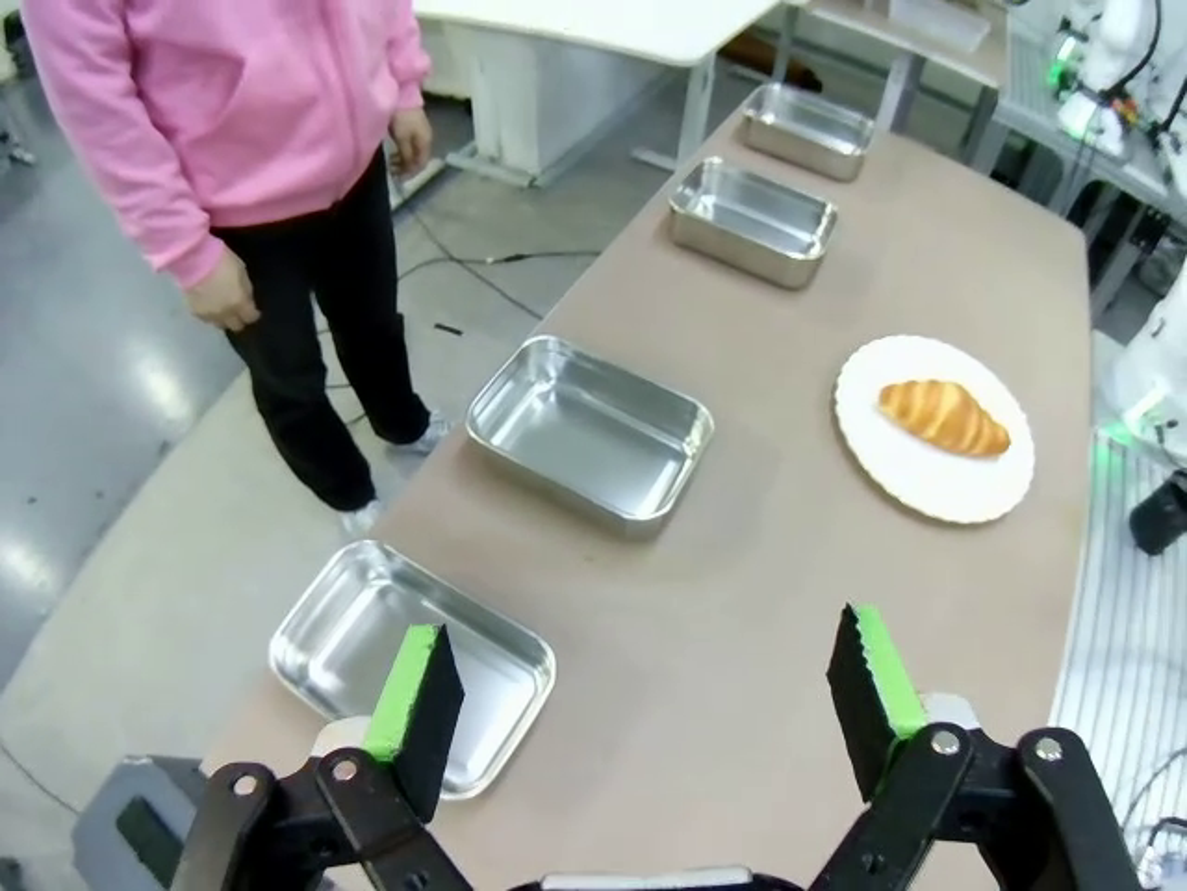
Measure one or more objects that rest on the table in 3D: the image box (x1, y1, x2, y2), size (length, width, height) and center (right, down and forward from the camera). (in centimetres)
1. rectangular metal tray: [467, 336, 714, 536], [18.5, 13.8, 5.3], [-0.8, -0.6, 56.6] cm

